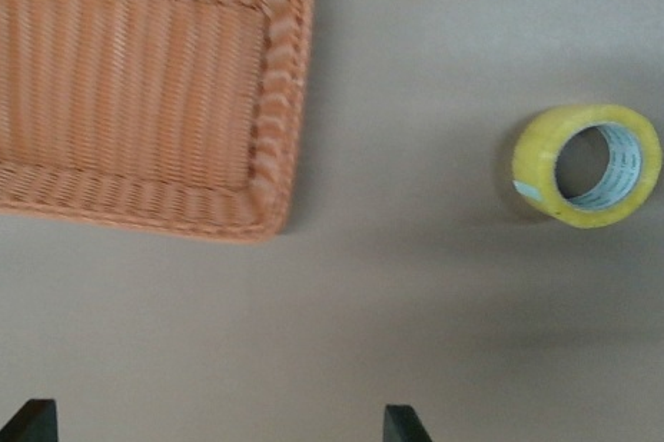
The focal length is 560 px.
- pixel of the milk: Not in this picture.
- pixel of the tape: column 538, row 162
